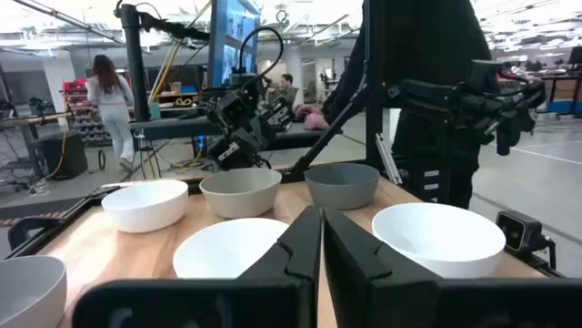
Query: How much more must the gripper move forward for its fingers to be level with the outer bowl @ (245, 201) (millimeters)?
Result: 354mm.
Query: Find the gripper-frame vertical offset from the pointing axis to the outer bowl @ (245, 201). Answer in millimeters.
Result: 171mm down.
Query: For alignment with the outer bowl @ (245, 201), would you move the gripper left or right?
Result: Left.
